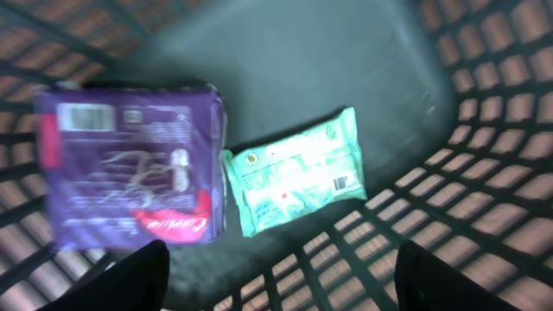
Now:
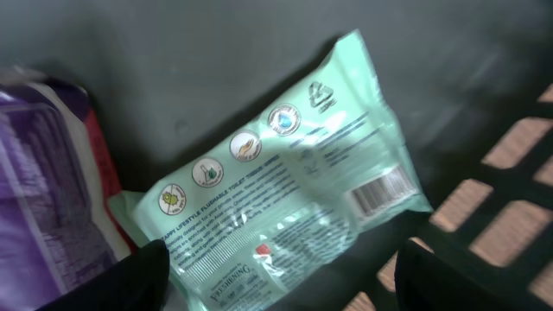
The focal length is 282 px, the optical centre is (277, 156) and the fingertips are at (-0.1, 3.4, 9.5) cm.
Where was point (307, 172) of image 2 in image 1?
[316, 164]
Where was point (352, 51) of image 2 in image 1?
[349, 116]
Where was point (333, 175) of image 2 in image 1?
[326, 169]
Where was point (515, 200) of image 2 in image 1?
[400, 198]
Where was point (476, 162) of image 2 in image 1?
[392, 183]
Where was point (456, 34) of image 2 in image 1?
[398, 121]
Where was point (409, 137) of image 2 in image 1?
[365, 163]
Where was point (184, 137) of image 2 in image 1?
[259, 132]
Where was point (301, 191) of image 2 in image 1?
[311, 172]
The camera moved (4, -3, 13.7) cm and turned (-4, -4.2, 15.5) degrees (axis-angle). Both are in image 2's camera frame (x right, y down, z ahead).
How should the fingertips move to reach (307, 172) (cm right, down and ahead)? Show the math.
Same point in image 1: (316, 164)
Lens distortion: small
Corrected for the turn = (316, 164) rotated by (4, 4.2, -15.5) degrees = (335, 131)
Shift in y = 131 − 172 = -41 px
Pixels from centre = 131 − 156 = -25 px
Depth = (focal length × move down − pixels from centre × move ahead) ÷ shift = (282 × (-3) − (-25) × 13.7) ÷ (-41) = (-846 − (-342.5)) ÷ (-41) = -503.5 ÷ (-41) = 12.3 cm
Right of the camera = (x − centre x) × depth ÷ focal length = (307 − 277) × 12.3 ÷ 282 = 1.3 cm
Down from the camera = (y − centre y) × depth ÷ focal length = (172 − 156) × 12.3 ÷ 282 = 0.7 cm
From the fingertips = (right, down, depth) − fingertips = (1.3, 0.7, 12.3) − (-0.1, 3.4, 9.5) = (1.4, -2.7, 2.8) cm
Between the fingers? no
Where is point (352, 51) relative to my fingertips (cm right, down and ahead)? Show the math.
Same point in image 1: (349, 116)
Lens distortion: small
Corrected for the turn = (349, 116) rotated by (4, 4.2, -15.5) degrees = (356, 74)
Shift in y = 74 − 51 = 23 px
Pixels from centre = 74 − 156 = -82 px
Depth = (focal length × move down − pixels from centre × move ahead) ÷ shift = (282 × (-3) − (-82) × 13.7) ÷ 23 = (-846 − (-1123.4)) ÷ 23 = 277.4 ÷ 23 = 12.1 cm
Right of the camera = (x − centre x) × depth ÷ focal length = (352 − 277) × 12.1 ÷ 282 = 3.2 cm
Down from the camera = (y − centre y) × depth ÷ focal length = (51 − 156) × 12.1 ÷ 282 = -4.5 cm
From the fingertips = (right, down, depth) − fingertips = (3.2, -4.5, 12.1) − (-0.1, 3.4, 9.5) = (3.3, -7.9, 2.6) cm
Between the fingers? no
